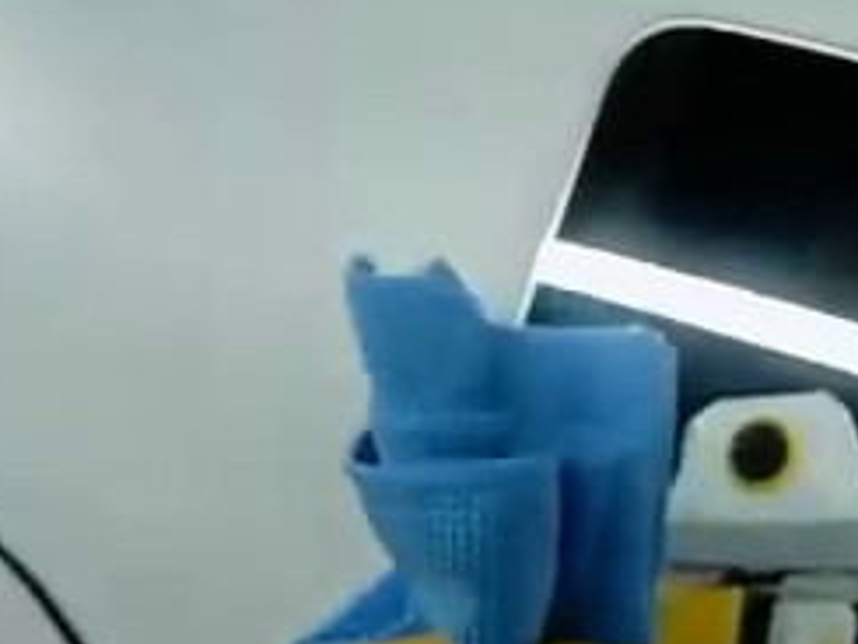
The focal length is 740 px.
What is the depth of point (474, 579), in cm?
9.7
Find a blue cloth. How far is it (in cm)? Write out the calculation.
Location: (513, 456)
Opposite edges: (348, 464), (664, 498)
Size in pixels = √((664 − 348)² + (498 − 464)²) = 318 px
Physical size ≈ 4.7 cm
Distance = focal length × physical size / size in pixels = 740 × 4.7 / 318 = 10.9 cm
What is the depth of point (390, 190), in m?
0.17
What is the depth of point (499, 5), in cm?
16.4
